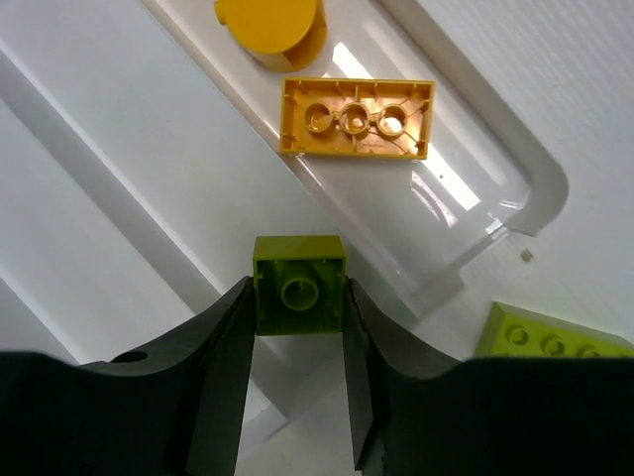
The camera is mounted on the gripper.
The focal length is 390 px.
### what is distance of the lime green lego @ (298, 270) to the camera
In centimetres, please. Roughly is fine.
Roughly 14 cm from the viewpoint.

